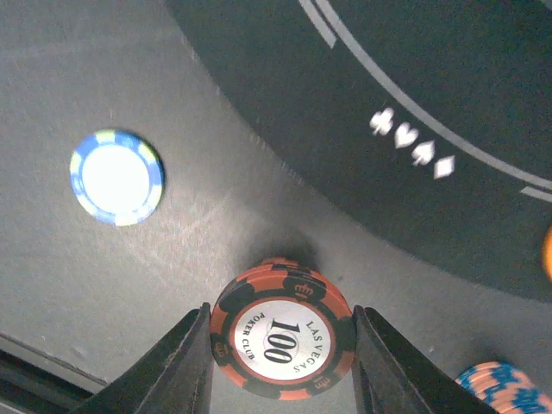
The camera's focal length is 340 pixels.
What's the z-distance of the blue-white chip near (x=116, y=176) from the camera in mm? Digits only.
143
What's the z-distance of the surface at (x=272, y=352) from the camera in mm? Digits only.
88
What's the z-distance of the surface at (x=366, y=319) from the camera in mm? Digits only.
80
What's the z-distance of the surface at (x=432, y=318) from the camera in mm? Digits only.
159
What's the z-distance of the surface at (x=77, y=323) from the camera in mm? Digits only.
165
